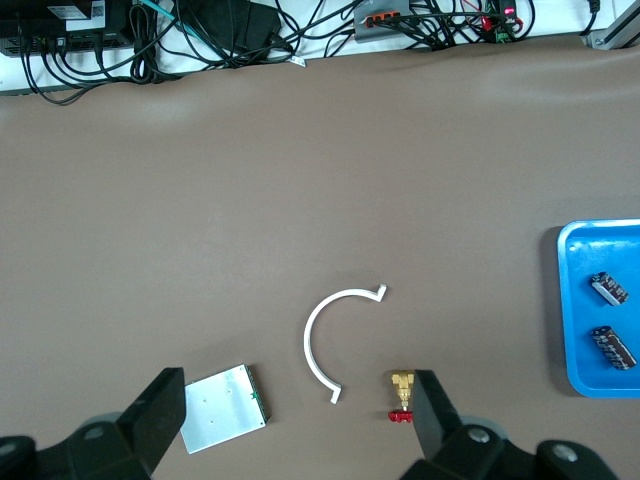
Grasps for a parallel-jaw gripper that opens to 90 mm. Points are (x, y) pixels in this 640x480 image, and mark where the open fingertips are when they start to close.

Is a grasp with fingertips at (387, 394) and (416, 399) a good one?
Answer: Yes

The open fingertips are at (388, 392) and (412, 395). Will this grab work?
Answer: Yes

